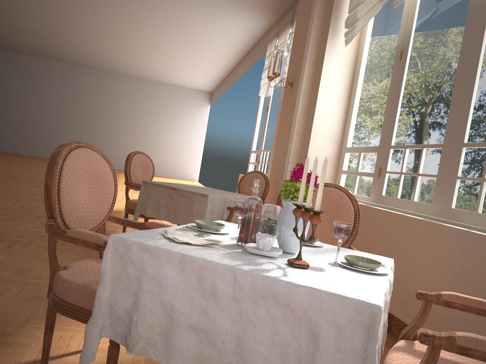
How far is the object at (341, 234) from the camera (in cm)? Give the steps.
Edges: (343, 221), (335, 266)
Physical span ≈ 14.1 cm
Span in the image = √((343 − 335)² + (266 − 221)²) = 46 px
Focal length ≈ 420 px
Depth = focal length × physical span / span in the image = 420 × 14.1 / 46 = 128.7 cm
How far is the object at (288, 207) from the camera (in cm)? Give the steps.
Edges: (304, 164), (282, 249)
Physical span ≈ 29.4 cm
Span in the image = √((304 − 282)² + (249 − 164)²) = 88 px
Depth = focal length × physical span / span in the image = 420 × 29.4 / 88 = 140.3 cm
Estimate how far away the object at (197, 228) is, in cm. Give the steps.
Edges: (187, 226), (230, 231)
Physical span ≈ 16.5 cm
Span in the image = √((230 − 187)² + (231 − 226)²) = 43 px
Depth = focal length × physical span / span in the image = 420 × 16.5 / 43 = 161.2 cm
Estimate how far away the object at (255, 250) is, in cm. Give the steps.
Edges: (244, 246), (282, 253)
Physical span ≈ 12.0 cm
Span in the image = √((282 − 244)² + (253 − 246)²) = 39 px
Depth = focal length × physical span / span in the image = 420 × 12.0 / 39 = 129.2 cm
